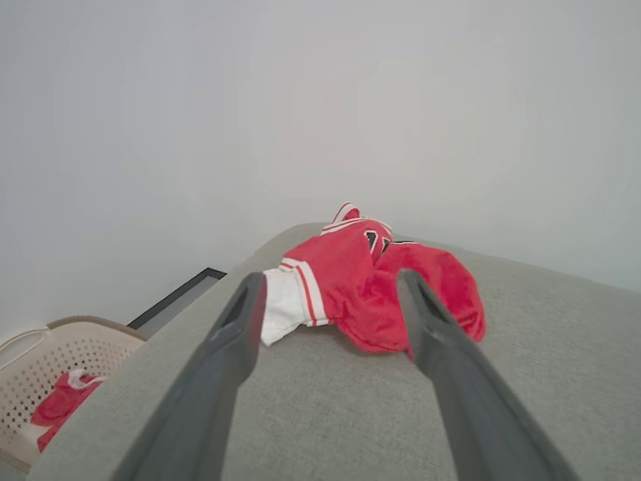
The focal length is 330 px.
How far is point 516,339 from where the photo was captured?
12.74 inches

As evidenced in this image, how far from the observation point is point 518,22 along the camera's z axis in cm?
48.3

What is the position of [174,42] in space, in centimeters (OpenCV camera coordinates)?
(-32.5, -44.0, 72.5)

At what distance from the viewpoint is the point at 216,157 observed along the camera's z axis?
83.9 centimetres

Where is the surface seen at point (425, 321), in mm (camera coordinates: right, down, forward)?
(25, 19, 78)

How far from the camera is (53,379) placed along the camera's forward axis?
63.9 centimetres

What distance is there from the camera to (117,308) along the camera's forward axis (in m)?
0.793

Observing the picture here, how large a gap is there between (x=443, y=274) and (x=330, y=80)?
0.475 metres

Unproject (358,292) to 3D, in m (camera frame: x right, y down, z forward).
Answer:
(0.034, 0.047, 0.293)

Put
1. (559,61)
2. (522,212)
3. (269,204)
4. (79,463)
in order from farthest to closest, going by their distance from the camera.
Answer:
(269,204) → (522,212) → (559,61) → (79,463)

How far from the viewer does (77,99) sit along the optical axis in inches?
23.18

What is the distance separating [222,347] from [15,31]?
27.18 inches

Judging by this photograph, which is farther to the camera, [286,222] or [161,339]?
[286,222]

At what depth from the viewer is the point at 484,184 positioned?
1.993 feet

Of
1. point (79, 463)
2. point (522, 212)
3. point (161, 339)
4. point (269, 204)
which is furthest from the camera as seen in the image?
point (269, 204)

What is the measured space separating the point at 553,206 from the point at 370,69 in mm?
419

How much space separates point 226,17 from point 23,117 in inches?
16.03

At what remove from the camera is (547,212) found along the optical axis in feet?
1.921

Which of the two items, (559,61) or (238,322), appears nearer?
(238,322)

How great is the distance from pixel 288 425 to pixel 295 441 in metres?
0.014

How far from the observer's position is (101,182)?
2.197 ft

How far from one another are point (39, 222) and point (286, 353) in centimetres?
55.2

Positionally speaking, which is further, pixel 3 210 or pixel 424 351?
pixel 3 210
